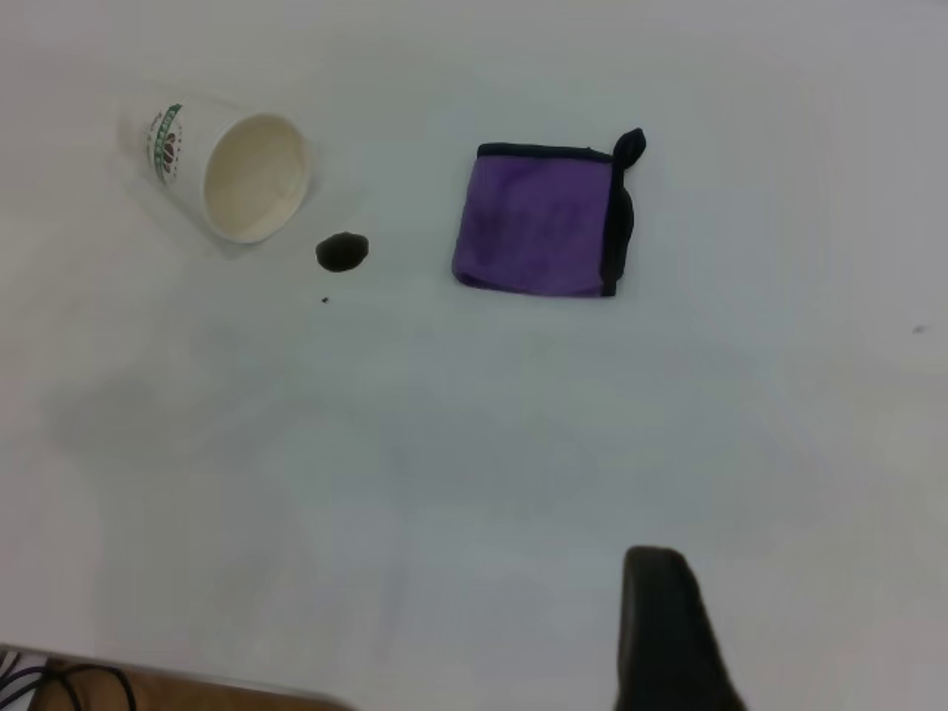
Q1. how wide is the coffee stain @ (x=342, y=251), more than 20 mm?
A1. Yes.

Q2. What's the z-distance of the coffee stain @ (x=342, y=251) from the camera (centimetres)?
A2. Around 61.0 cm.

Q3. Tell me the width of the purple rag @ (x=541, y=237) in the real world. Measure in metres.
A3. Around 0.113 m.

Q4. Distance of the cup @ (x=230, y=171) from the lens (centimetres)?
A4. Around 60.1 cm.

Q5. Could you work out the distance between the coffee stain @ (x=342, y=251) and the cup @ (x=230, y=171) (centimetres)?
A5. Around 9.0 cm.

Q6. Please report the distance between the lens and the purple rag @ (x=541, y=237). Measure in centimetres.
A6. Around 59.3 cm.

